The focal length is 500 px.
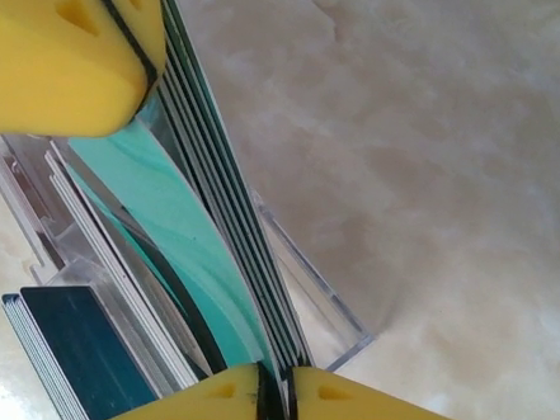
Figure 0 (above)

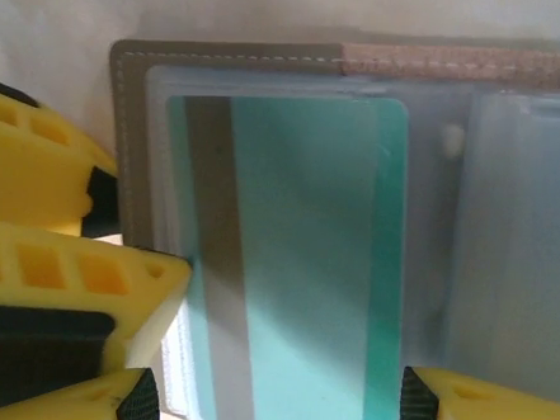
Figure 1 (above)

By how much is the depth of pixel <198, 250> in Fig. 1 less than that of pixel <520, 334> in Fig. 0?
3.1 inches.
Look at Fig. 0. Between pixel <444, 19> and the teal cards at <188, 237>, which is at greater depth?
Pixel <444, 19>.
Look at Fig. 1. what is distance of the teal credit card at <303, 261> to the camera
~4.0 inches.
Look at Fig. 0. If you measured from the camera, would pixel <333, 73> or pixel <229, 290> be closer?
Pixel <229, 290>.
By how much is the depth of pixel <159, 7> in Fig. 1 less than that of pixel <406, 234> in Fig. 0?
3.9 inches.
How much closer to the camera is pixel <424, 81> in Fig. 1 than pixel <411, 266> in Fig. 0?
4.8 inches.
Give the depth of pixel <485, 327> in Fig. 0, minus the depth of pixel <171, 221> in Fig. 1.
3.1 inches.
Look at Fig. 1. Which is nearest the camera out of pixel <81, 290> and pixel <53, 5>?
Pixel <81, 290>.
